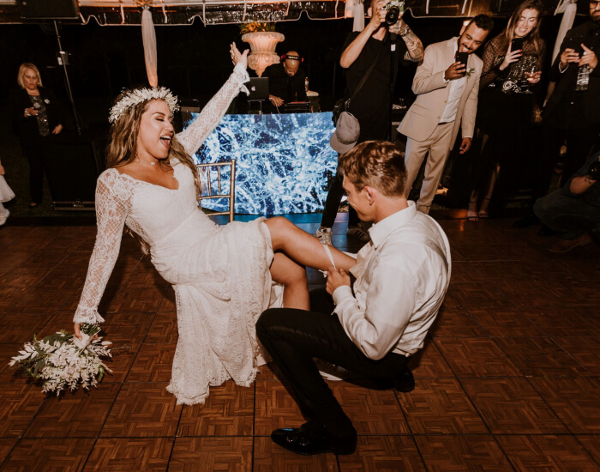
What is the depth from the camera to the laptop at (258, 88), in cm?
518.4
